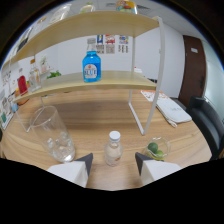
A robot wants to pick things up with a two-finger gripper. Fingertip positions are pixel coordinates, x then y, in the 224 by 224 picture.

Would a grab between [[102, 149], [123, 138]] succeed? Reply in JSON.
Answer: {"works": true}

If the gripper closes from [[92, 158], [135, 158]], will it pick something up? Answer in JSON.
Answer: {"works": false, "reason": "misses"}

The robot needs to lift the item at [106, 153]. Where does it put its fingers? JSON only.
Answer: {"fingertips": [[94, 146], [133, 147]]}

